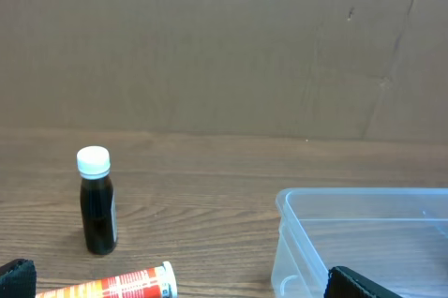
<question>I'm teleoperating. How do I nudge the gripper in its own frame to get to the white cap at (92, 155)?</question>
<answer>left 8.2 centimeters, down 4.0 centimeters, forward 19.1 centimeters</answer>
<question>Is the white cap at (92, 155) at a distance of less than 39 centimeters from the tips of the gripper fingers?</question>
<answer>yes</answer>
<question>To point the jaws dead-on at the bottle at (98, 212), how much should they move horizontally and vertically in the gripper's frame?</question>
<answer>left 8.0 centimeters, down 9.6 centimeters</answer>
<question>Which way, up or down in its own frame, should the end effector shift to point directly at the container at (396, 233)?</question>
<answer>down</answer>
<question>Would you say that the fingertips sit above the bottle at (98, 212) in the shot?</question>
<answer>no</answer>
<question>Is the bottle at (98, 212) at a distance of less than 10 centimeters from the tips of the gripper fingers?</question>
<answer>no</answer>
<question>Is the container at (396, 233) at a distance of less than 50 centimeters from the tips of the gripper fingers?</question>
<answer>yes</answer>
